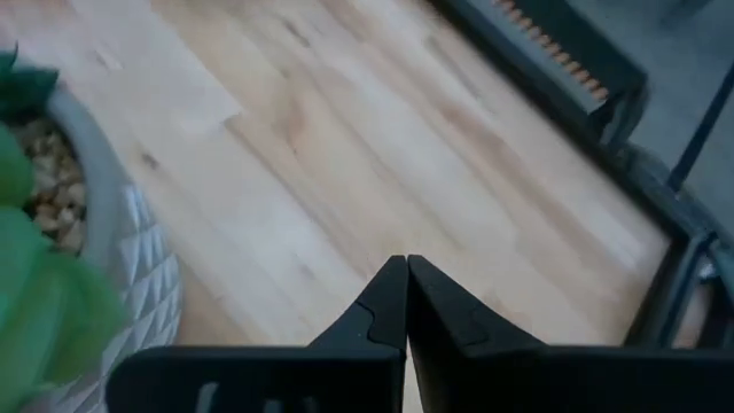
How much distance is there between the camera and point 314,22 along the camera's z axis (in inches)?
12.96

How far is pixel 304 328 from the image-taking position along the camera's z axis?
22.6 centimetres

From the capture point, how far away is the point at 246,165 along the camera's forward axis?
0.846ft

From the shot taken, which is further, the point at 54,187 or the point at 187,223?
the point at 187,223

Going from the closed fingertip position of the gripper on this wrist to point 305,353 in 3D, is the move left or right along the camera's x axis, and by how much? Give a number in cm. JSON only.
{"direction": "left", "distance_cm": 1.7}

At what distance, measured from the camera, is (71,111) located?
111mm

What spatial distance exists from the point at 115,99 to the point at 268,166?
0.363 ft

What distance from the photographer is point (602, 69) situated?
175.7 centimetres

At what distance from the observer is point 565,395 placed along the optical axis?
0.036 metres

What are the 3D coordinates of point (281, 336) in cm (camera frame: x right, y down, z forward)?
(-5.3, 7.5, 22.1)

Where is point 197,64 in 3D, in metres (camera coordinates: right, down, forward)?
(-0.130, -0.109, 0.279)

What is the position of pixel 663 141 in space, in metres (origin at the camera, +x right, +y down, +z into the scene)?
(1.301, -0.305, 1.663)

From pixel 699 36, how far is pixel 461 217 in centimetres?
282.5

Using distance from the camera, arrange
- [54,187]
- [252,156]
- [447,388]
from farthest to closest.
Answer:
[252,156], [54,187], [447,388]

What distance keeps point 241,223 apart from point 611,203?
31.9cm

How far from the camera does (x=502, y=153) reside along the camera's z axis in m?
0.329

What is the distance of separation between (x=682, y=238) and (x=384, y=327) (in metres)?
0.382

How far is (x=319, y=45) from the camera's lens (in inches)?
12.61

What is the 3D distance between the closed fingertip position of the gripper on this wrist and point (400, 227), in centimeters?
16.3

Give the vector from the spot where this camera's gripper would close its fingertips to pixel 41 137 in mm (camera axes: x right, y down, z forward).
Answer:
(-112, -41, 5)

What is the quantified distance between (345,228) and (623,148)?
0.877 ft

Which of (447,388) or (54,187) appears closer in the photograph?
(447,388)

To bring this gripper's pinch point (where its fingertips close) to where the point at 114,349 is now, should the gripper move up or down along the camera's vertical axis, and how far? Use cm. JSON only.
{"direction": "down", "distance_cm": 2.6}

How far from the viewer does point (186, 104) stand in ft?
0.864

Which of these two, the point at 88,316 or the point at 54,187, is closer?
the point at 88,316

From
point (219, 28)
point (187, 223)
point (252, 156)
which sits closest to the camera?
point (187, 223)

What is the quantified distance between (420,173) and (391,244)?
0.066 m
